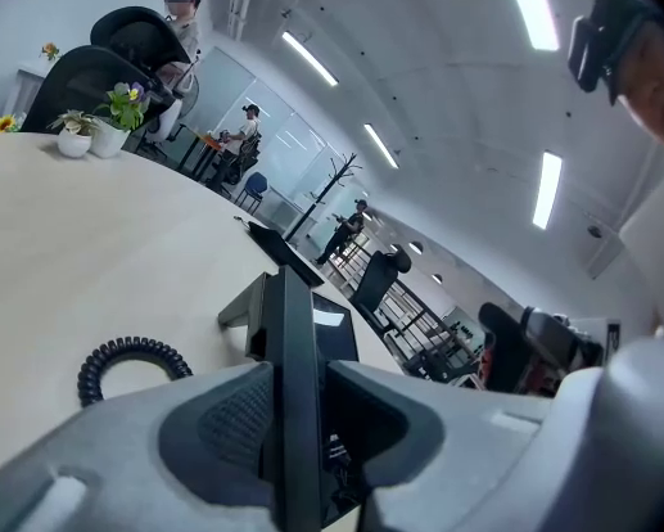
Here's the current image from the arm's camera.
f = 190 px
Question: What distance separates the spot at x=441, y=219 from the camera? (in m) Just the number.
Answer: 4.327

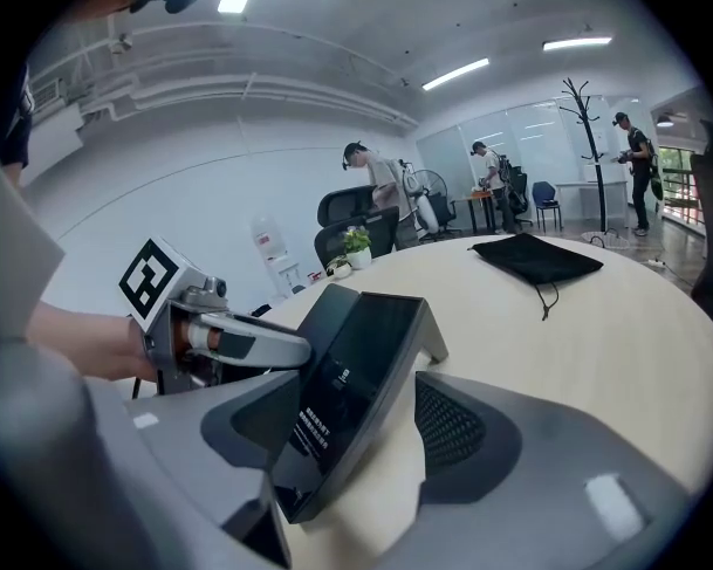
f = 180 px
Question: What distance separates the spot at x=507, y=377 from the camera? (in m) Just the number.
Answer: 0.131

